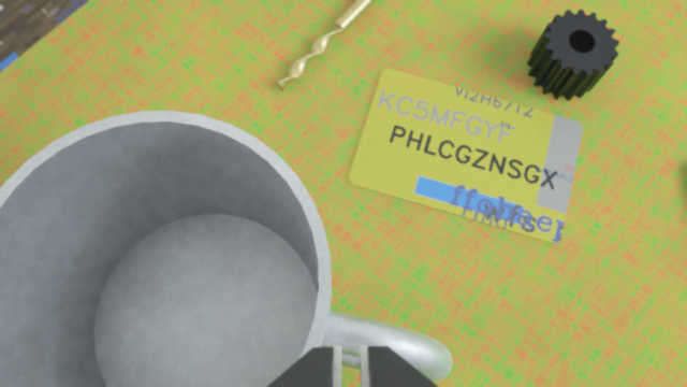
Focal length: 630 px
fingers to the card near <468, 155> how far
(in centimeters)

14.9cm.

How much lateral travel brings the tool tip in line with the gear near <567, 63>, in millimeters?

Should be 85mm right.

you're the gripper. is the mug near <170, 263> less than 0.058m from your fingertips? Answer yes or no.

No

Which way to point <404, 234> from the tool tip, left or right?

Point <404, 234>? right.

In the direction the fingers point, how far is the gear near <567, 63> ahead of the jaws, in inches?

Roughly 5.4in ahead of the tips.

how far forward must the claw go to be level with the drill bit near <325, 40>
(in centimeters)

16.0cm in the pointing direction.

